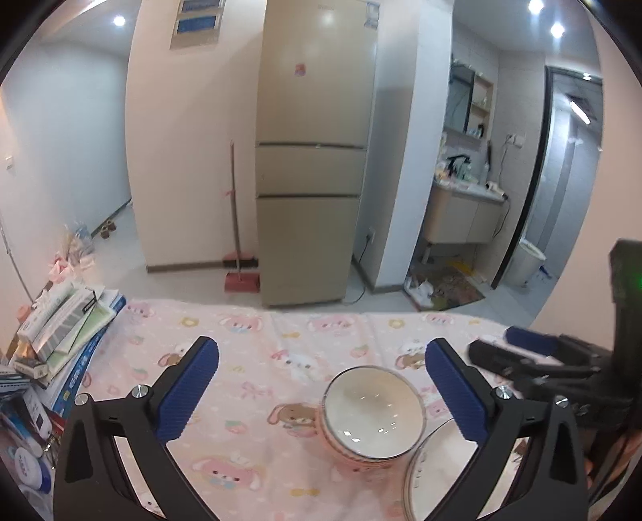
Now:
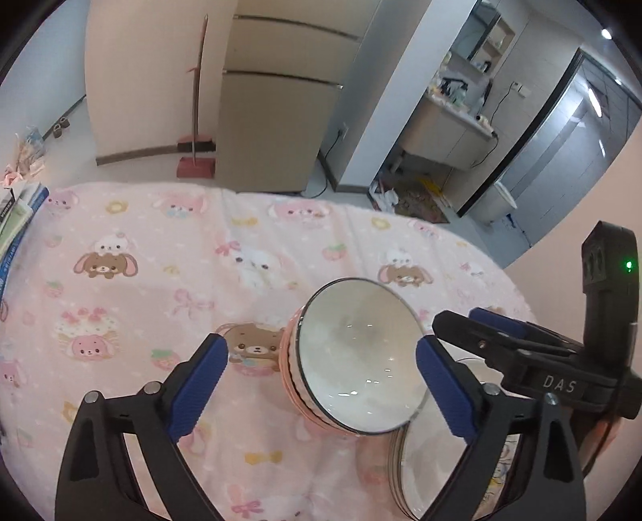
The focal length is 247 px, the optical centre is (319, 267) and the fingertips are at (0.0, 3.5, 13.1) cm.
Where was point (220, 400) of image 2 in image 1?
[274, 453]
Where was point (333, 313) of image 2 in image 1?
[351, 390]
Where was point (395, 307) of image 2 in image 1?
[395, 382]
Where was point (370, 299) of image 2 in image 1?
[377, 379]
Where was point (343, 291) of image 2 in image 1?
[357, 374]
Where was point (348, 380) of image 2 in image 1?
[365, 430]
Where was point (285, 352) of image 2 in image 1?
[319, 416]
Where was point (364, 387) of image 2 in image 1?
[377, 435]
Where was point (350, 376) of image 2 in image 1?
[366, 428]
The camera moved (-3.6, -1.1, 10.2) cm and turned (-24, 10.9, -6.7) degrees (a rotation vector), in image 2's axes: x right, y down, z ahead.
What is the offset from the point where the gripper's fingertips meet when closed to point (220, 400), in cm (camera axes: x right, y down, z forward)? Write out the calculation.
Same point in image 1: (274, 453)
Lens distortion: too large to triangulate
Depth by eye ≈ 17.1 cm
Right of the camera ≈ -8.2 cm
Down from the camera ≈ 11.0 cm
Offset = (right, down, depth) - fingertips = (-8.2, 11.0, 17.1) - (0.0, 3.5, 13.1) = (-8.2, 7.5, 4.0) cm
Is that point where the fingertips would close? no
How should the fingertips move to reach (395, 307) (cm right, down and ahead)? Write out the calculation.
Same point in image 1: (395, 382)
Lens distortion: too large to triangulate
Depth by eye ≈ 18.9 cm
Right of the camera ≈ 6.0 cm
Down from the camera ≈ 3.2 cm
Offset = (right, down, depth) - fingertips = (6.0, 3.2, 18.9) - (0.0, 3.5, 13.1) = (6.0, -0.3, 5.8) cm
Is that point where the fingertips would close? no
